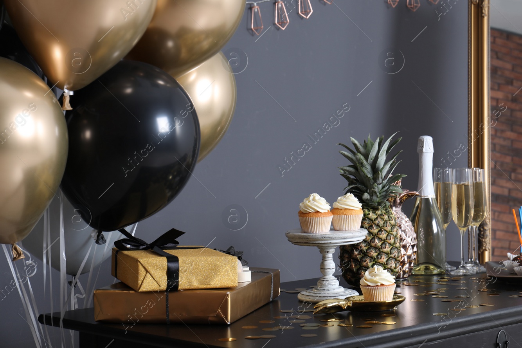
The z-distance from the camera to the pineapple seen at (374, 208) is 2.01 m.
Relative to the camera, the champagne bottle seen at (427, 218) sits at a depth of 2.24 m.
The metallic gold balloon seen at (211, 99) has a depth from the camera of 1.89 m.
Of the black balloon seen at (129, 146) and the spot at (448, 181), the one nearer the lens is the black balloon seen at (129, 146).
